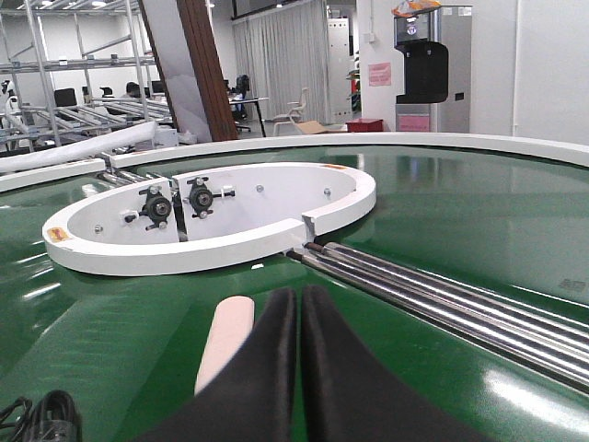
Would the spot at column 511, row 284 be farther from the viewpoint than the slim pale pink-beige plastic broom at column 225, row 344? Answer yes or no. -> yes
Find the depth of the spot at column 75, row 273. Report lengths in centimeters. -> 67.6 centimeters
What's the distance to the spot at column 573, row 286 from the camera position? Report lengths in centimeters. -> 52.0 centimeters
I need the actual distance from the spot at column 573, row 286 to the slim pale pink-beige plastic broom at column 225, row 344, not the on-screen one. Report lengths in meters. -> 0.402 meters
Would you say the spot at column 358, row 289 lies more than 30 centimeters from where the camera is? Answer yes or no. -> yes
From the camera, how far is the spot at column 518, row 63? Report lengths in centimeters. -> 319.9 centimeters
